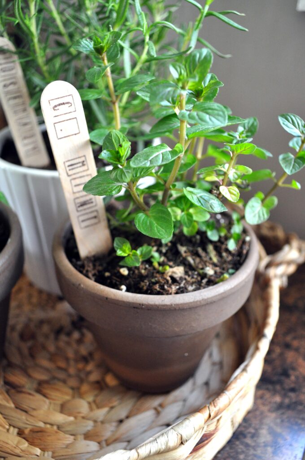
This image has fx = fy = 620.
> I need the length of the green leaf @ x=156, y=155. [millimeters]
30 millimeters
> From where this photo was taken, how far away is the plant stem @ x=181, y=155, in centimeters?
35.9 centimeters
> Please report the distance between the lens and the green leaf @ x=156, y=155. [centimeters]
34.0 centimeters
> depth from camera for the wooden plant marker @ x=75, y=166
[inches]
15.3 inches
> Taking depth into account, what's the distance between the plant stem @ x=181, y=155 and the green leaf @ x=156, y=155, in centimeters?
2.4 centimeters
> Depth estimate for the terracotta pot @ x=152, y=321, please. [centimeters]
37.7 centimeters
